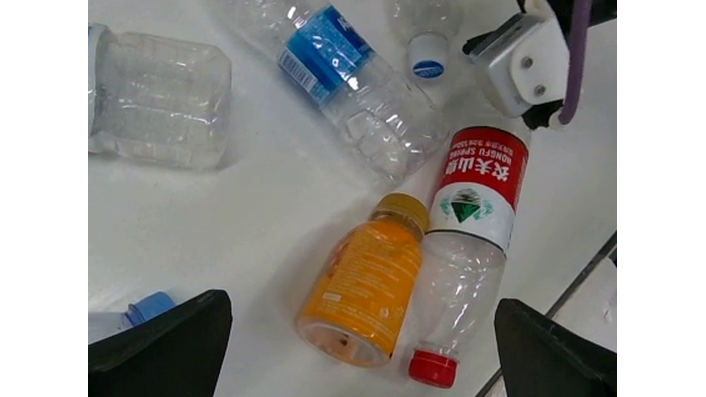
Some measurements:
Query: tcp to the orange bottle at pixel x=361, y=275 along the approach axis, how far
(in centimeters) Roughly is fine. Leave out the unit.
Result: 10
